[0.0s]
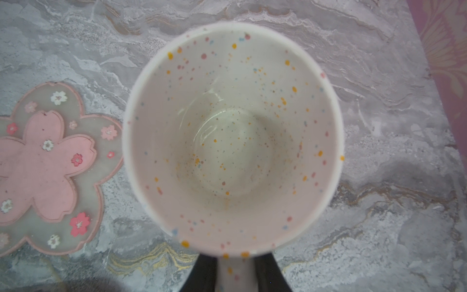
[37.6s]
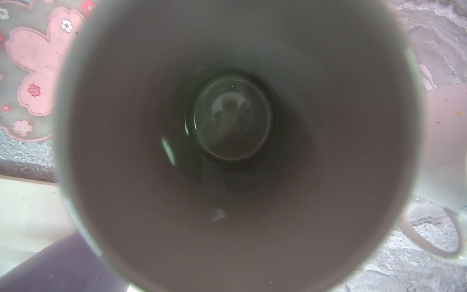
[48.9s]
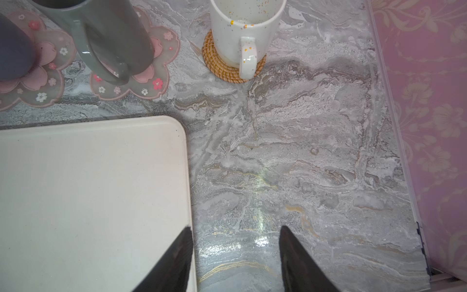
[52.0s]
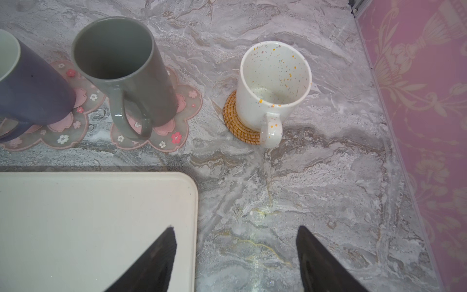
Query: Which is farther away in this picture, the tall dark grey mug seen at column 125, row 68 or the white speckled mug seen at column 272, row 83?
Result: the white speckled mug
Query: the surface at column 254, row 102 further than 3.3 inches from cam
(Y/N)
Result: Y
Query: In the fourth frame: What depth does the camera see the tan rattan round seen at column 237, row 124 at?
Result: 11 inches
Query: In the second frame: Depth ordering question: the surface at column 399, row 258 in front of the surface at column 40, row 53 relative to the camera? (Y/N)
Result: N
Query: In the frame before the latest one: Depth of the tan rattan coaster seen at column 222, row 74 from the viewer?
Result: 11 inches
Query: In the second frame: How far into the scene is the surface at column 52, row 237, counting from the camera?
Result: 7 inches
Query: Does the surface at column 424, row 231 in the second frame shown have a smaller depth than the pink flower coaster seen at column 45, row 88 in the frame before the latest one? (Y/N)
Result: Y
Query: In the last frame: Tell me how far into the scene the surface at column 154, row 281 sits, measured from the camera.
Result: 3 inches
